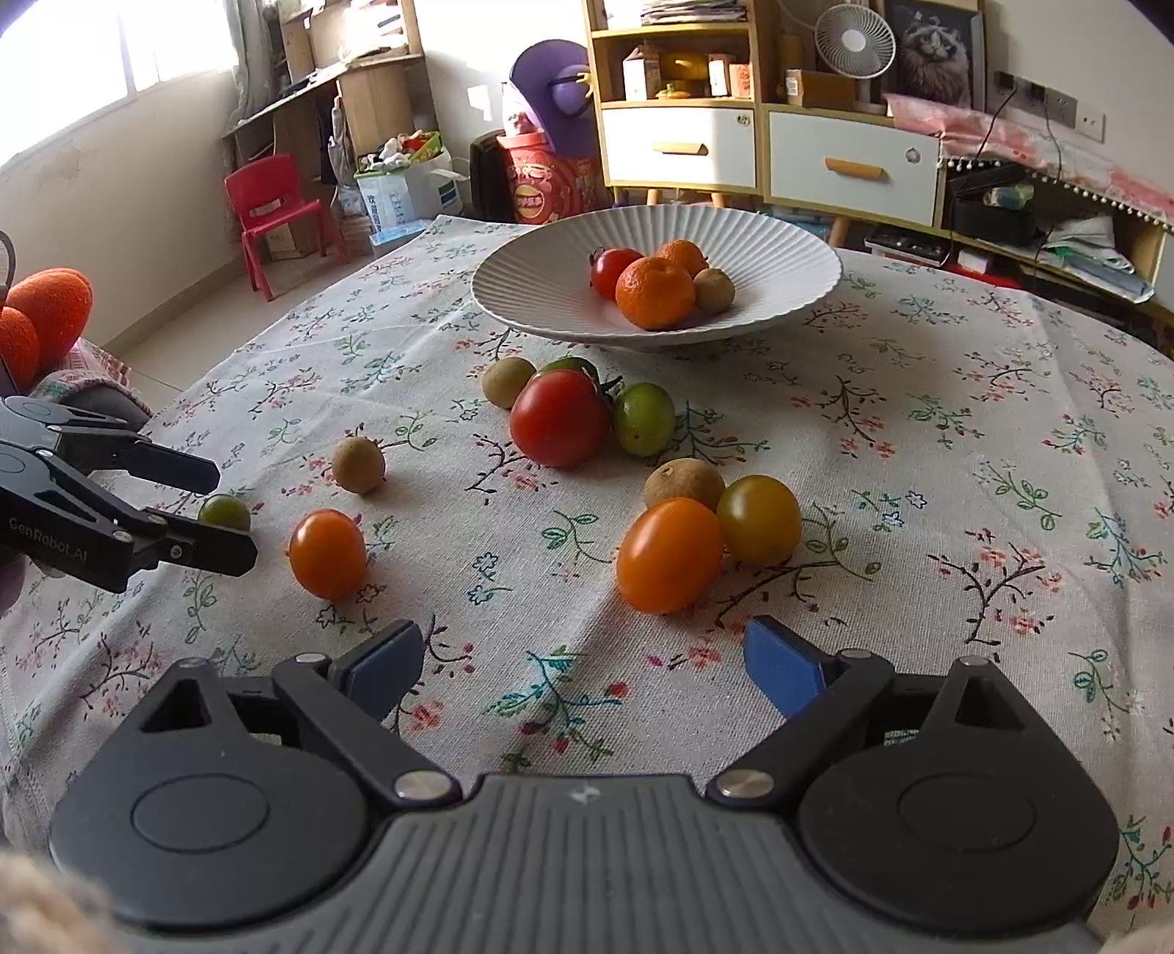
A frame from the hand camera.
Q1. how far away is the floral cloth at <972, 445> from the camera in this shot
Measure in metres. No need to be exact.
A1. 0.20 metres

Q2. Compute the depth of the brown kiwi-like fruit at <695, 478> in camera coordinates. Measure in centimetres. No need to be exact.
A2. 18 centimetres

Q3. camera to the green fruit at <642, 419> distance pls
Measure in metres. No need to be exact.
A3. 0.21 metres

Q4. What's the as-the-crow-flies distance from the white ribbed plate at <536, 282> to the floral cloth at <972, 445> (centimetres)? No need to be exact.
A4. 26 centimetres

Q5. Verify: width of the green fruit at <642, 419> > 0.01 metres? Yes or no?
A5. yes

